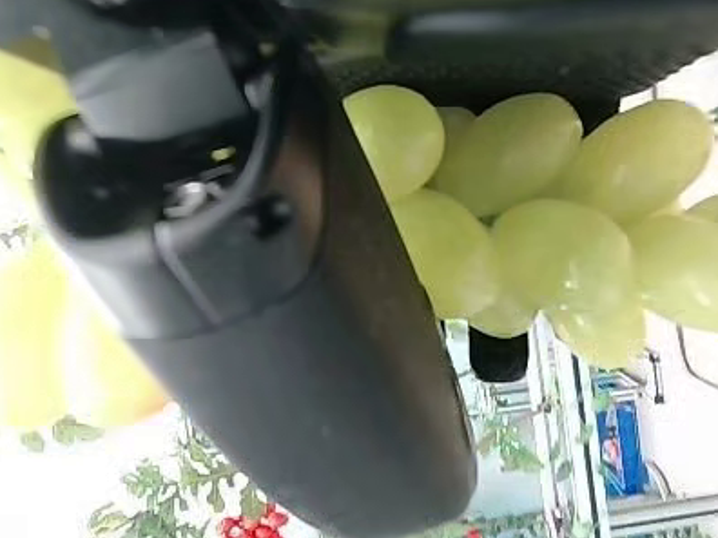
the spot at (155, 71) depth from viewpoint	2.1 in.
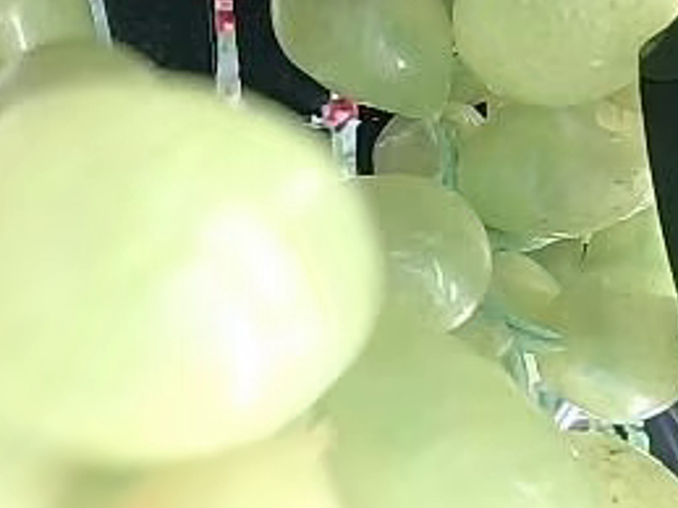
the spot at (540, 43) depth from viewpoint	3.6 in.
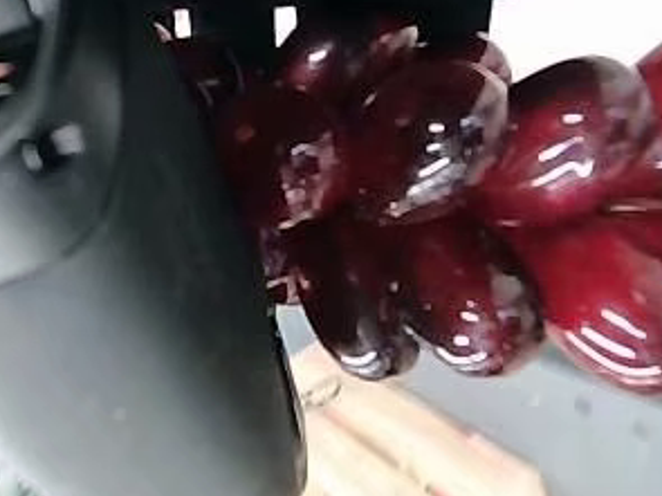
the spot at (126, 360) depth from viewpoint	2.6 in.
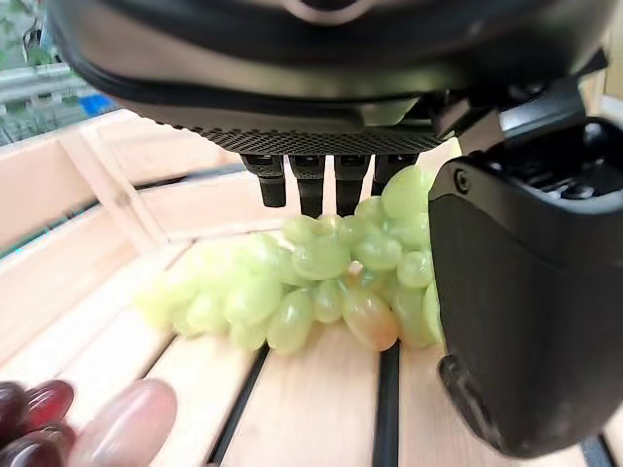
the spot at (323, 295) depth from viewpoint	6.5 in.
